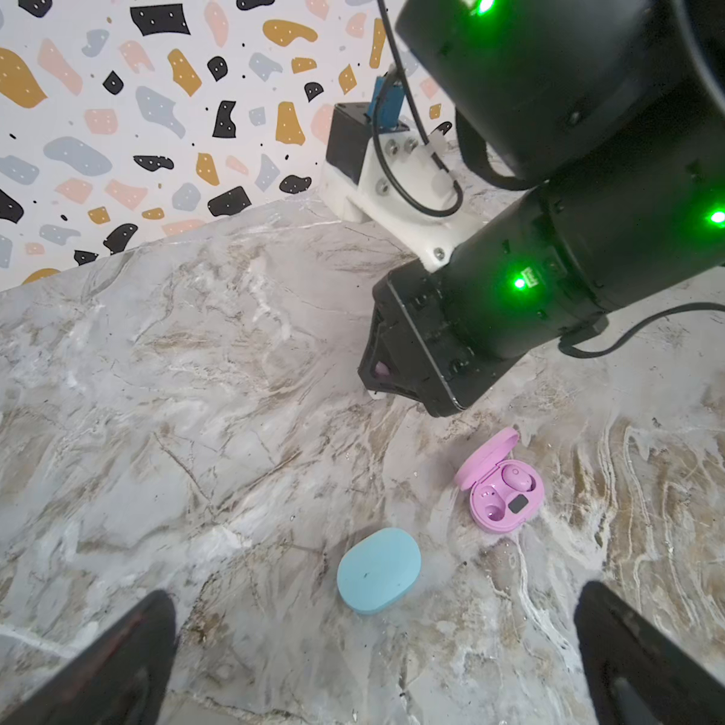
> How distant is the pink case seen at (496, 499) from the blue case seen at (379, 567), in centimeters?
9.8 centimeters
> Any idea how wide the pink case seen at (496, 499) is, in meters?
0.053 meters
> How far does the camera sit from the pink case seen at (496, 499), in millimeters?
300 millimeters
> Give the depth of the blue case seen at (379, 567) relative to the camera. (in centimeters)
27.0 centimeters
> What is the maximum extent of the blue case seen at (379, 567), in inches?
2.3 inches
